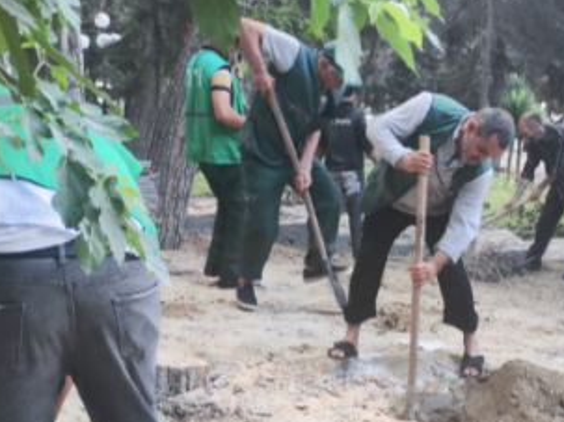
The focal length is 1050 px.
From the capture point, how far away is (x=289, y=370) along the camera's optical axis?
5.57 m

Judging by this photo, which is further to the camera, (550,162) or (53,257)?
(550,162)

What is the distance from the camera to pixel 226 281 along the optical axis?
25.1ft

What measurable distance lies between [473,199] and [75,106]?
3.36 m

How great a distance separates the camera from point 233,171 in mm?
7181

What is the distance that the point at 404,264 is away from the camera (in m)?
10.5

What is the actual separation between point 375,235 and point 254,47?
4.41ft

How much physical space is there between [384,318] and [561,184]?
3876 mm

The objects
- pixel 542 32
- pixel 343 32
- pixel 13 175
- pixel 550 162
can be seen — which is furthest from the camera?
pixel 542 32

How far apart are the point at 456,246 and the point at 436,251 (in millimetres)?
107

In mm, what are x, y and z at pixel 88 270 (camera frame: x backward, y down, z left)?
(-2050, 115, 366)

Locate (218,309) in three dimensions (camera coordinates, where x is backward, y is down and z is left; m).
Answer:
(-7.05, 0.66, 0.42)

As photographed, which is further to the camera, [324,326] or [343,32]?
[324,326]

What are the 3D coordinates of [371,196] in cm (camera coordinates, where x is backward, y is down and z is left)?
(-560, -8, -48)

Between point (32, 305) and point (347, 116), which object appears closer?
point (32, 305)

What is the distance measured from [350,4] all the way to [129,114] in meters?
15.4

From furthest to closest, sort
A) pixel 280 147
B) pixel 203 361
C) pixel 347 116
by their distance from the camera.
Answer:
1. pixel 347 116
2. pixel 280 147
3. pixel 203 361

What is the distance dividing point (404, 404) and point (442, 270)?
72 centimetres

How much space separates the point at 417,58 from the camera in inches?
731

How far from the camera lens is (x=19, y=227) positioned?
2.34 metres

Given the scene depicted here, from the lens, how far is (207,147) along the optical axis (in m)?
6.97

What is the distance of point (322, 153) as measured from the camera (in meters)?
7.93

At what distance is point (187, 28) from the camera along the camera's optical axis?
1192 cm
